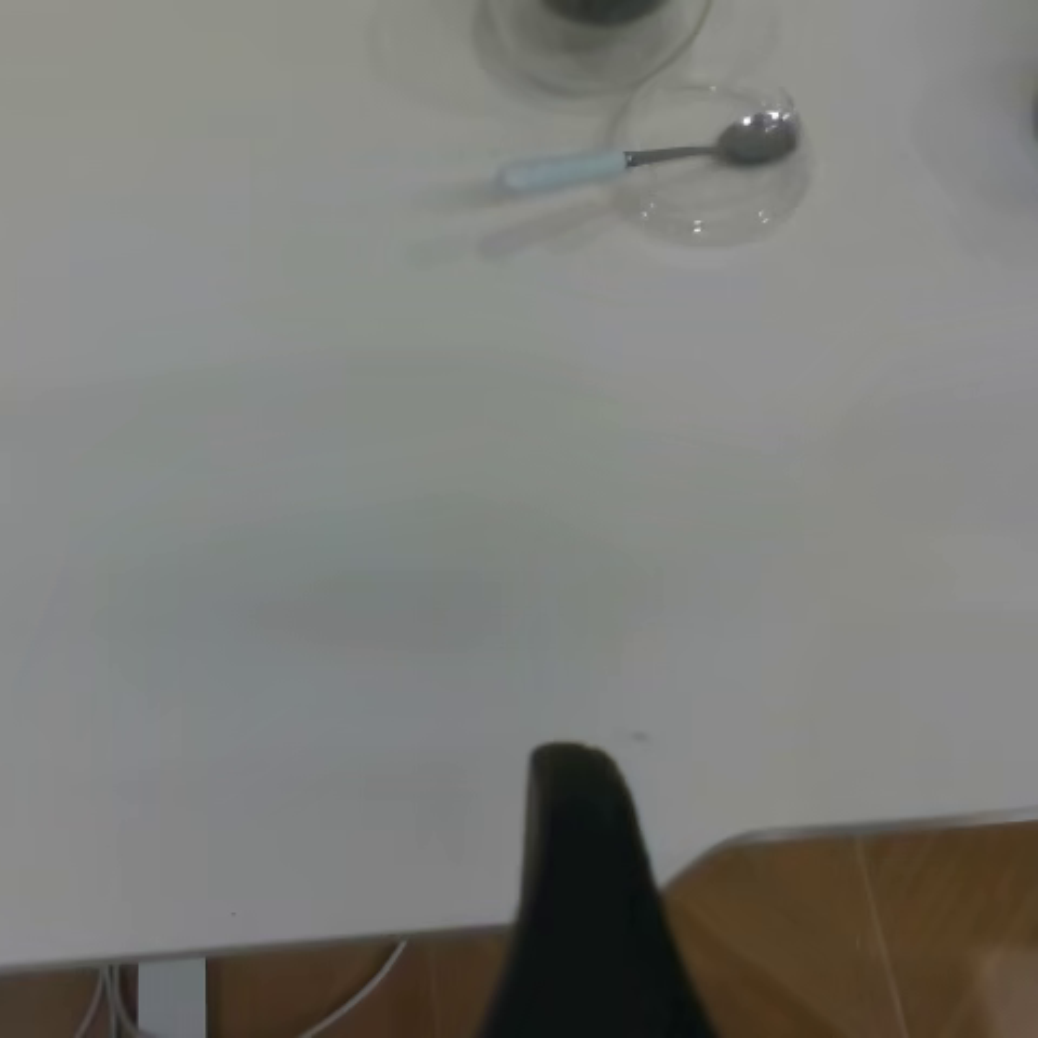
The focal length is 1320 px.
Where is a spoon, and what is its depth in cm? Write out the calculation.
Position in the image: (762, 139)
Edge pixels: (506, 190), (798, 130)
Apparent size = √((798 − 506)² + (190 − 130)²) = 298 px
Real size ≈ 13.0 cm
Depth = focal length × real size ÷ apparent size = 1320 × 13.0 ÷ 298 = 57.6 cm
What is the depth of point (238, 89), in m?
0.611
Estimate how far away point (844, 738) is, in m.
0.472
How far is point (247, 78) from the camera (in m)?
0.614
